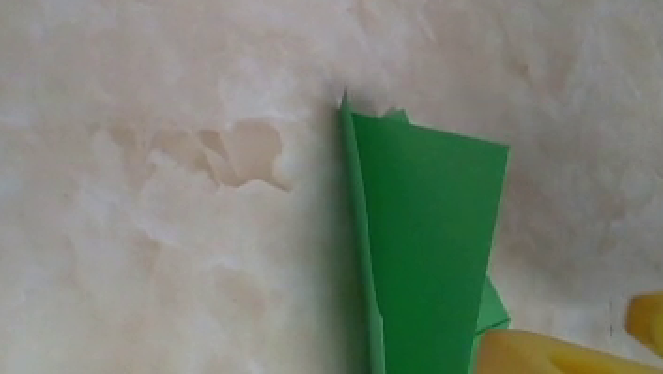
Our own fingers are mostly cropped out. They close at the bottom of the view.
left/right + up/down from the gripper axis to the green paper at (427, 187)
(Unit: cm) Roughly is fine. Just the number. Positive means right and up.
(7, -8)
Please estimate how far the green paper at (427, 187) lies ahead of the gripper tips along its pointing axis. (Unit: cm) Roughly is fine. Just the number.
16
